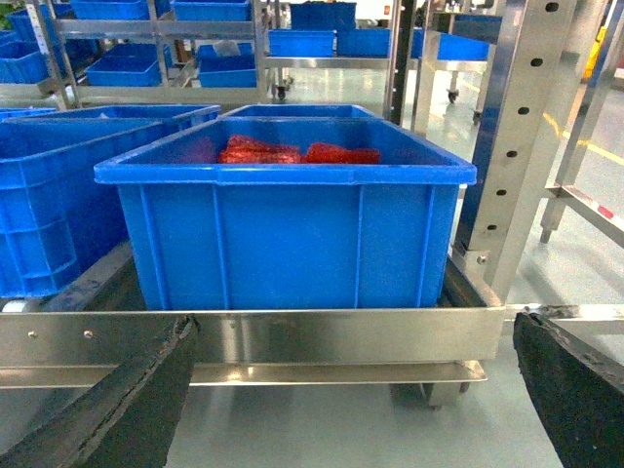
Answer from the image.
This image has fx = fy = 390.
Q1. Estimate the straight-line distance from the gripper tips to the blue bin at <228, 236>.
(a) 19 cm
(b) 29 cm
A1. (b)

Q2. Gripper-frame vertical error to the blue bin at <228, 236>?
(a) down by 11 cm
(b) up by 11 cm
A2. (a)

